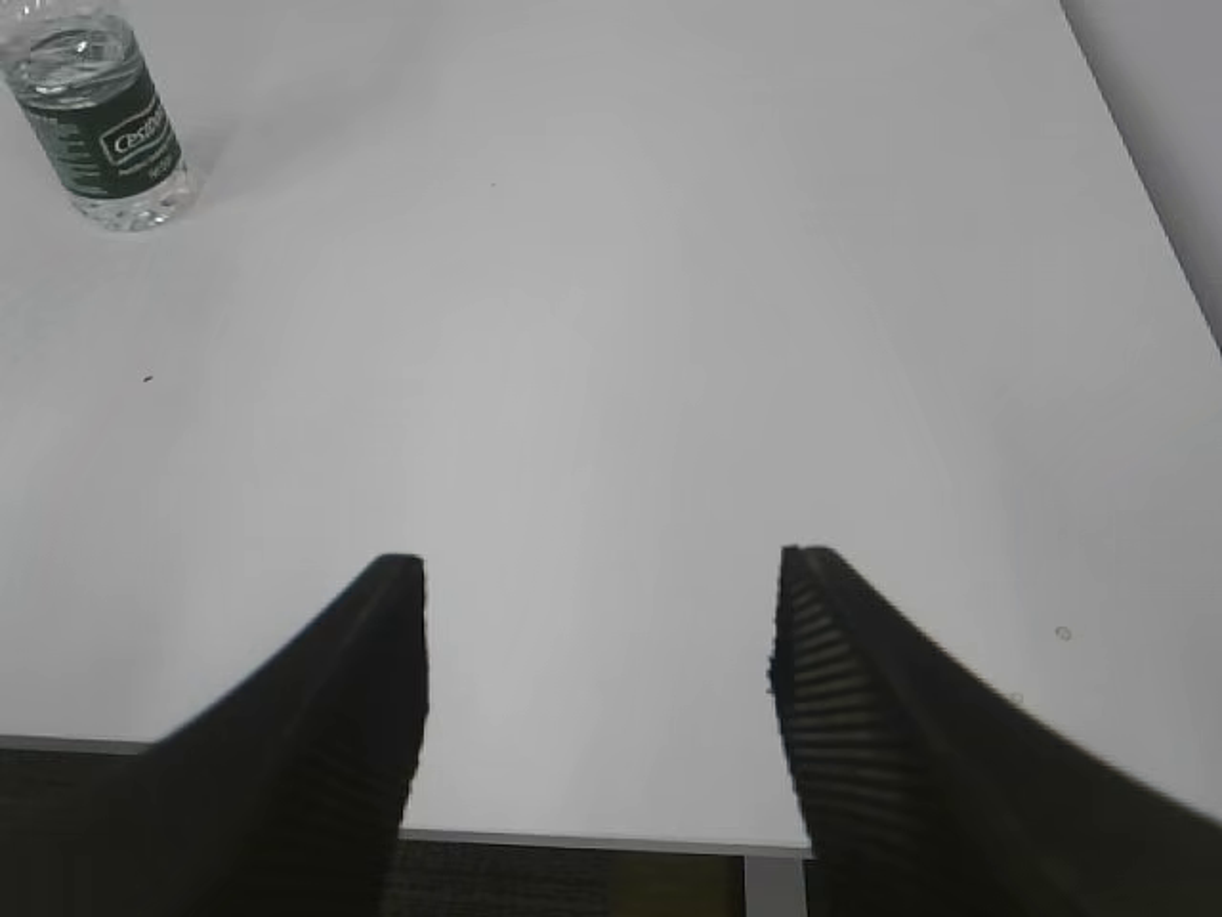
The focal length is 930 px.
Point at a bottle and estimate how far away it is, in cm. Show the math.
Location: (105, 117)
Edge pixels: (35, 133), (152, 81)
Size in the image = √((152 - 35)² + (133 - 81)²) = 128 px
Physical size ≈ 5.9 cm
Depth = focal length × physical size / size in the image = 930 × 5.9 / 128 = 42.9 cm
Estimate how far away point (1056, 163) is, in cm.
58.5
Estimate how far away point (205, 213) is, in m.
0.53
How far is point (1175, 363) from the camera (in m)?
0.49
